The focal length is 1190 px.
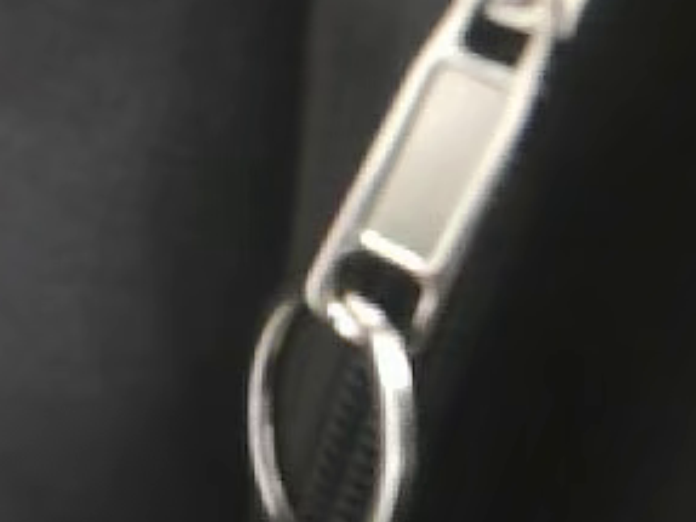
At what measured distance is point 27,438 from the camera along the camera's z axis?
12.6 centimetres

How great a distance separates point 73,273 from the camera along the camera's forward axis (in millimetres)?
124

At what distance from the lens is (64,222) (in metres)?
0.123

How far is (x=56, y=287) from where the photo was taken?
0.124 metres

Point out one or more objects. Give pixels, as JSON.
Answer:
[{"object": "metal ring", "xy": [258, 428]}]
